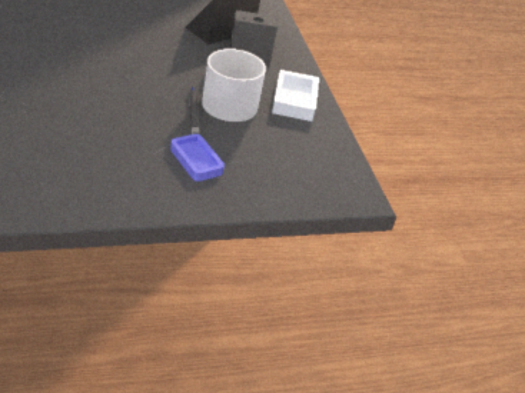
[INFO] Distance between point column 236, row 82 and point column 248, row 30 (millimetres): 173 mm
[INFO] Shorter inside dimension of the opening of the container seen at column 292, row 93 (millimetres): 50 mm
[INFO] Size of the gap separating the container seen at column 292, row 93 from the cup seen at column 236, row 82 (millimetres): 23 mm
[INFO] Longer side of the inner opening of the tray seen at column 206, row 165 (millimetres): 67 mm
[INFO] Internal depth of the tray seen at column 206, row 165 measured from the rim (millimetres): 8 mm
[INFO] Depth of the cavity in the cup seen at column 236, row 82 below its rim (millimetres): 67 mm
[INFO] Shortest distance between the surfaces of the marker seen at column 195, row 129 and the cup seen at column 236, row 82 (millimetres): 8 mm
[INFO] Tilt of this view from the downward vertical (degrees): 50 deg
